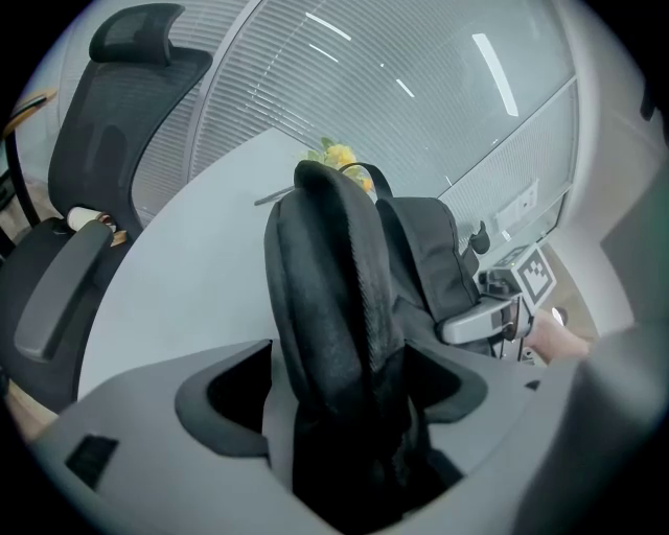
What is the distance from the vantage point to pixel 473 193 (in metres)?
0.692

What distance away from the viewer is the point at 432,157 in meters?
0.551

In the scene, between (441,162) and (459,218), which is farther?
(459,218)

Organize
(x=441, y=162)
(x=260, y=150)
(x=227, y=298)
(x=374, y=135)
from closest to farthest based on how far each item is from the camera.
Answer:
1. (x=227, y=298)
2. (x=260, y=150)
3. (x=374, y=135)
4. (x=441, y=162)

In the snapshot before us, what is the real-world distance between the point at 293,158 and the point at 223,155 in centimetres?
39.9

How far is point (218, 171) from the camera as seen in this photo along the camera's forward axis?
16.7 cm

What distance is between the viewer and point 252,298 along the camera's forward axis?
0.396ft

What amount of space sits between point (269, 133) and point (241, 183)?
332 millimetres

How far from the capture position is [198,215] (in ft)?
0.402

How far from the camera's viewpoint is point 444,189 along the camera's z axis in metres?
0.678

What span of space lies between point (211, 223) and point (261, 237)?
54 mm

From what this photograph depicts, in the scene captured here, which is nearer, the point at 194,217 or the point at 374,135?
the point at 194,217

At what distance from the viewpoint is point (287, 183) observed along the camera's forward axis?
0.258m

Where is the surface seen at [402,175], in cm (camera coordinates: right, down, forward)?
(30.1, -41.5, 62.1)

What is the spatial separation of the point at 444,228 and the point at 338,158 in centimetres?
25.6

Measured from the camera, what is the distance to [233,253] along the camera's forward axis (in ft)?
0.427

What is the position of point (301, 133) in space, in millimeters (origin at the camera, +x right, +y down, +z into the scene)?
(-125, -485, 463)
